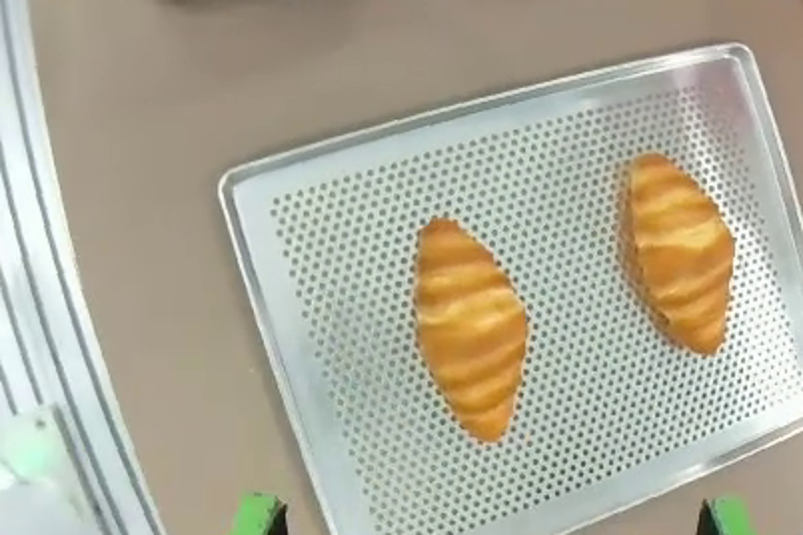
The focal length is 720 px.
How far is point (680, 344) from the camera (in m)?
0.521
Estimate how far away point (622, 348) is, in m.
0.511
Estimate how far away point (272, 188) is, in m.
0.457
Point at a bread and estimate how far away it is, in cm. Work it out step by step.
Location: (474, 324)
Edge pixels: (471, 236), (471, 432)
Span in the image = 432 - 236 = 196 px
Real span ≈ 12.6 cm
Depth = focal length * real span / span in the image = 720 * 12.6 / 196 = 46.3 cm
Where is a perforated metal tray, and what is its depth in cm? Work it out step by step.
Location: (624, 418)
Edge pixels: (477, 102), (609, 514)
Span in the image = sqrt((609 - 477)^2 + (514 - 102)^2) = 433 px
Real span ≈ 30.9 cm
Depth = focal length * real span / span in the image = 720 * 30.9 / 433 = 51.4 cm
